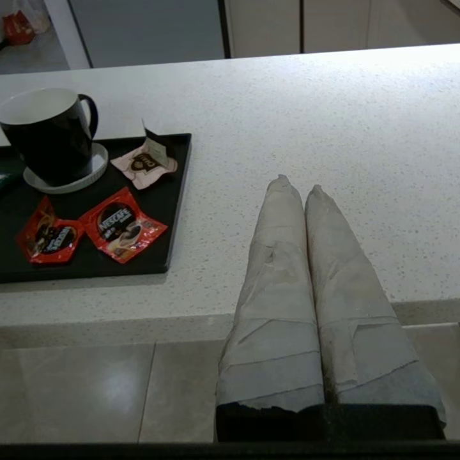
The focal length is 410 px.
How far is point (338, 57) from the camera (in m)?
0.71
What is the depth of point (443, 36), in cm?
113.0
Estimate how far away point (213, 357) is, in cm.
123.5
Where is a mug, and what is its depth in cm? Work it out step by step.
Position in the image: (39, 117)
Opposite edges: (35, 90), (79, 178)
Apparent size = √((79 − 35)² + (178 − 90)²) = 98 px
Physical size ≈ 10.4 cm
Distance from the camera = focal length × physical size ÷ apparent size = 410 × 10.4 ÷ 98 = 43.5 cm
